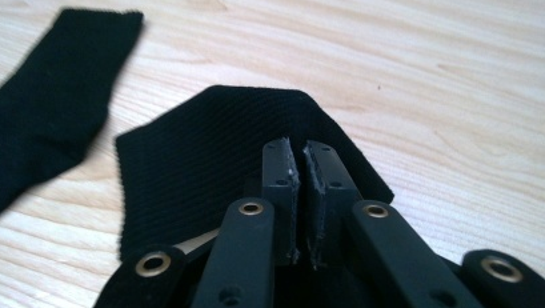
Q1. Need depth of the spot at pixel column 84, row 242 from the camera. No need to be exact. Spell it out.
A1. six inches

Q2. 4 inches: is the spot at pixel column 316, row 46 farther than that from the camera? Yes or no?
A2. yes

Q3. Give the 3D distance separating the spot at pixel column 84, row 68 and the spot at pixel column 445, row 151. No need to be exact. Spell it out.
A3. ten inches

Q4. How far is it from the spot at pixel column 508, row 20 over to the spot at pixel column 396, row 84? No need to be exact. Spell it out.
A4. five inches

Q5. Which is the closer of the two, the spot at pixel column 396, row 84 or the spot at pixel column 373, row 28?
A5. the spot at pixel column 396, row 84

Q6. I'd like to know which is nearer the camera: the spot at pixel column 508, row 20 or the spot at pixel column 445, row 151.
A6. the spot at pixel column 445, row 151

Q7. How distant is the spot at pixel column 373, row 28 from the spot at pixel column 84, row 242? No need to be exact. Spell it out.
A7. ten inches

